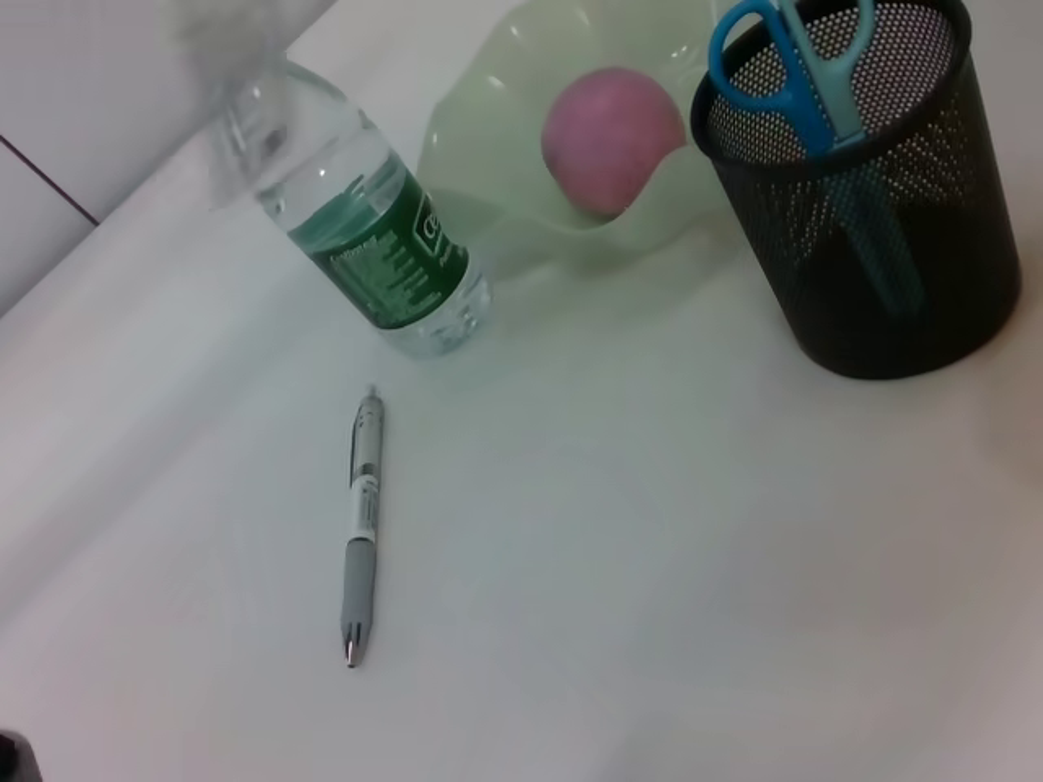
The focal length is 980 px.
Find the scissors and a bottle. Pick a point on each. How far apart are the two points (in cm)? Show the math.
Scissors: at (794, 101), depth ≈ 31.5 cm
Bottle: at (334, 186), depth ≈ 40.8 cm
Offset across the image ≈ 16.5 cm
Depth offset = 40.8 - 31.5 = 9.3 cm
Total distance = √(offset across the image² + depth offset²) = √(16.5² + 9.3²) = 18.9 cm
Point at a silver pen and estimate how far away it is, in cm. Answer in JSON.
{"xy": [367, 435], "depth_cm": 45.6}
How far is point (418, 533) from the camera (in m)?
0.41
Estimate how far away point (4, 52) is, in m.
0.74
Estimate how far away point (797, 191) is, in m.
0.28
